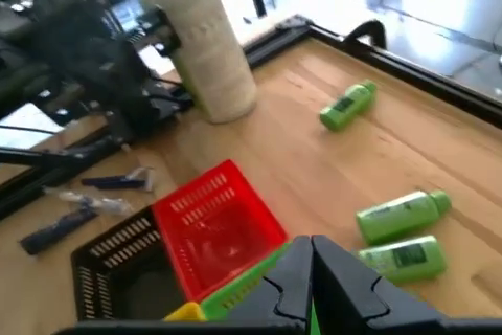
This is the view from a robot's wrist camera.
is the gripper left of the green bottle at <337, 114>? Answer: yes
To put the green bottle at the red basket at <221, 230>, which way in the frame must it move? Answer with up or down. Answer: down
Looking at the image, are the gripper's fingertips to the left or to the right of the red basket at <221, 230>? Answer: right
